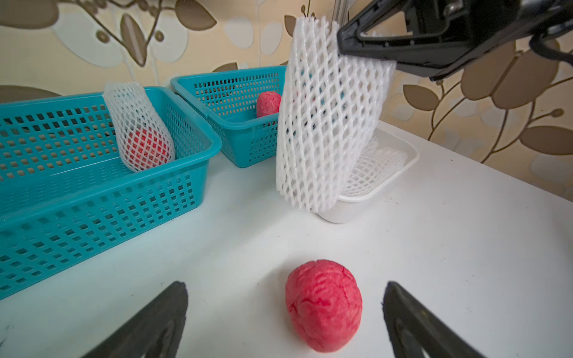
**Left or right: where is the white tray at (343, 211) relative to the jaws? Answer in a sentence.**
With respect to the fingers, the white tray is located on the right.

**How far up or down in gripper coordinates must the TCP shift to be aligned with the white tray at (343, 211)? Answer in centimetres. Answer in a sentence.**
For the arm to point straight at the white tray at (343, 211), its up/down shift in gripper coordinates is 8.3 cm down.

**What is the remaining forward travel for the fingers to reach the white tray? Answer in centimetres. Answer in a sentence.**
The white tray lies ahead of the gripper tips, along the gripper axis, by 17.2 cm.

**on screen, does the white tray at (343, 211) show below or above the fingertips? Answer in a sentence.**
In the photo, the white tray at (343, 211) is above the fingertips.

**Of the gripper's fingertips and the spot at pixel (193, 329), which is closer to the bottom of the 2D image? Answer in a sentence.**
The spot at pixel (193, 329) is nearer the bottom of the 2D image than the gripper's fingertips.

